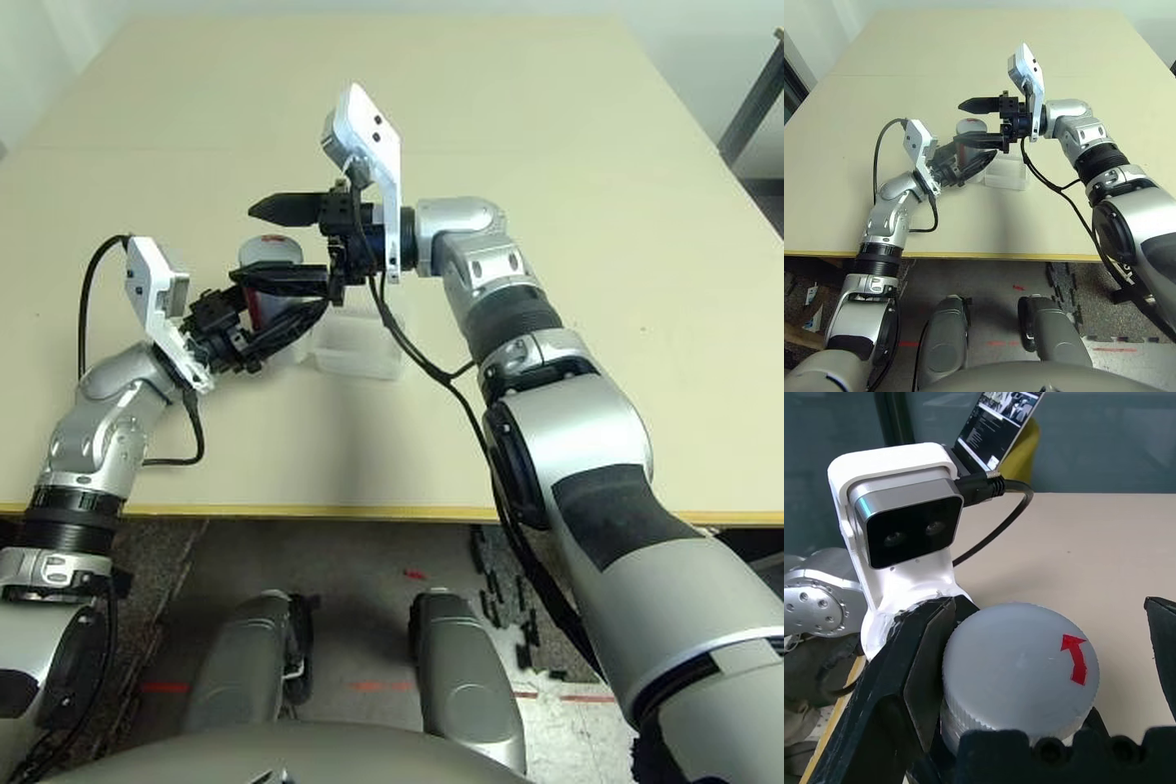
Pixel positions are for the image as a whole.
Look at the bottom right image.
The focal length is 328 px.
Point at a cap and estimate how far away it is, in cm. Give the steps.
Pixel: (1020, 669)
Edge pixels: (942, 682), (1098, 666)
Size in the image = √((1098 − 942)² + (682 − 666)²) = 157 px
Real size ≈ 5.0 cm
Depth = focal length × real size / size in the image = 328 × 5.0 / 157 = 10.4 cm
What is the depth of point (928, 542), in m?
0.157
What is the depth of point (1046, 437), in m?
0.855
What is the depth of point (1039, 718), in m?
0.093
